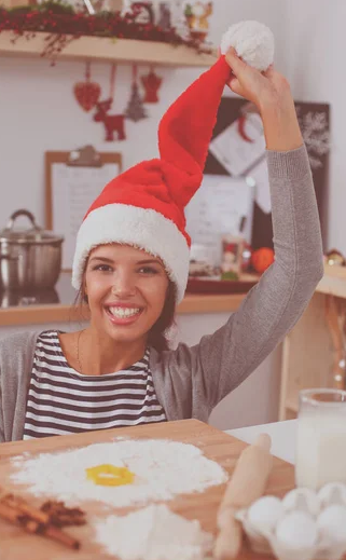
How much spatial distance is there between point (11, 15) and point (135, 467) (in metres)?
2.01

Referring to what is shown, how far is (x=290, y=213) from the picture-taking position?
1327mm

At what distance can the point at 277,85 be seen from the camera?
131 cm

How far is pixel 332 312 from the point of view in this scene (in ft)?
9.42

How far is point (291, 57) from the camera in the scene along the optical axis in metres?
3.48

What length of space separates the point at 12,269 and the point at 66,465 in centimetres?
173

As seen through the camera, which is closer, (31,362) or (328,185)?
(31,362)

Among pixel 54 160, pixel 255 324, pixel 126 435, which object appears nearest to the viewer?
pixel 126 435

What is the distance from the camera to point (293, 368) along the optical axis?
286cm

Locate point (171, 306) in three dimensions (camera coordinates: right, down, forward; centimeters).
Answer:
(0, 5, 156)

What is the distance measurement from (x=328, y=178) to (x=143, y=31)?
0.88 meters

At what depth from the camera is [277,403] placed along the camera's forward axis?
2.91 m

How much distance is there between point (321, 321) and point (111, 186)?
1.50m

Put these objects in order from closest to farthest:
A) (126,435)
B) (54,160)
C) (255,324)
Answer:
(126,435) → (255,324) → (54,160)

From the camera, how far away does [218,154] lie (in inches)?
131

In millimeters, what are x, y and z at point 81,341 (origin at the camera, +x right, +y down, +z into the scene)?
(-148, 100, 1498)

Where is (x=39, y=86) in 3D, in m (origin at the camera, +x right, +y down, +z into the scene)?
(-0.45, -0.65, 3.14)

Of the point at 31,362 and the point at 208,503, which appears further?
the point at 31,362

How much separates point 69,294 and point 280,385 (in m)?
0.72

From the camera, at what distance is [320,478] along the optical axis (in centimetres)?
100

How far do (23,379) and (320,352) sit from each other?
1650mm

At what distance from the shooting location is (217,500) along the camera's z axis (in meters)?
0.96
